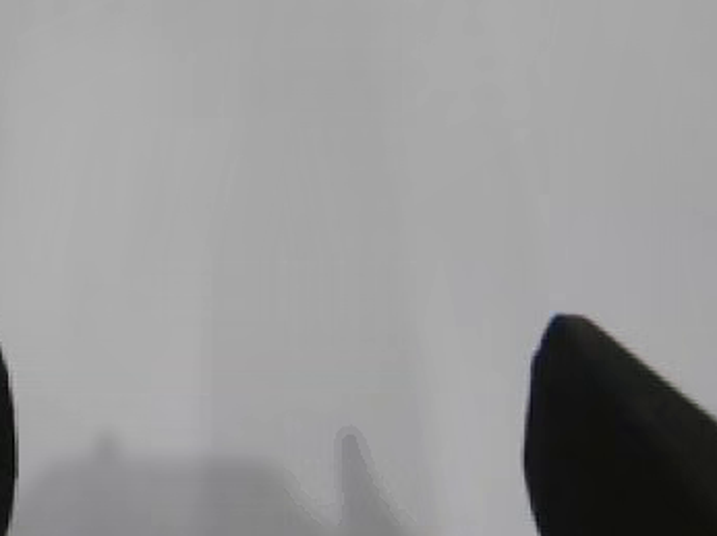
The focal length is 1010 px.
The distance from the camera to point x=301, y=259 is 313 millimetres.
From the viewpoint of this photo, point x=707, y=139 is 355 millimetres away.
The camera is separated from point x=384, y=373 by 296 millimetres.
In camera coordinates, point x=405, y=274 has a depth of 315 millimetres.
Going straight from point x=324, y=379 to point x=9, y=125 covers 137 millimetres.
Straight-line distance, point x=301, y=259 to point x=707, y=139: 148 millimetres.
